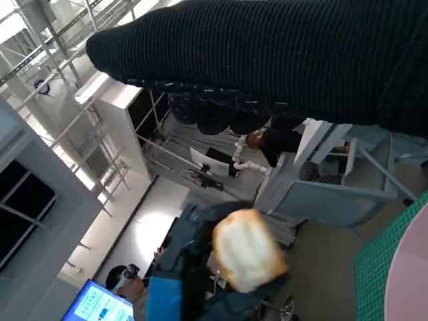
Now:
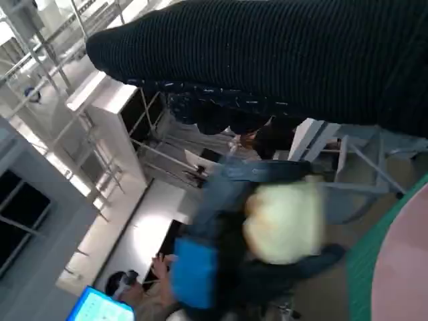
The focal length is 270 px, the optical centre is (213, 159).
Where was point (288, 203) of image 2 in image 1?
moved
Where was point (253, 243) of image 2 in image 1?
moved
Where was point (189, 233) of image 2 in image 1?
moved
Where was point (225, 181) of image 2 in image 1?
moved
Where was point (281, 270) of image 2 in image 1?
moved
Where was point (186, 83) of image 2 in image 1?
on the gripper
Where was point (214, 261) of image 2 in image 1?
moved
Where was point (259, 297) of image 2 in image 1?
moved
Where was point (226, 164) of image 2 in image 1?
moved
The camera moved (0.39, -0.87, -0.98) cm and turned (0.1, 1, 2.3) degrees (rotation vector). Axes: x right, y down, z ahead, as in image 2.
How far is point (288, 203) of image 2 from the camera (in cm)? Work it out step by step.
Match in image 1: it moved, so can't triangulate
Depth by eye ≈ 13.1 cm
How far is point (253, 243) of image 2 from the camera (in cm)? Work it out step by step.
Match in image 1: it moved, so can't triangulate
Depth by eye ≈ 14.0 cm
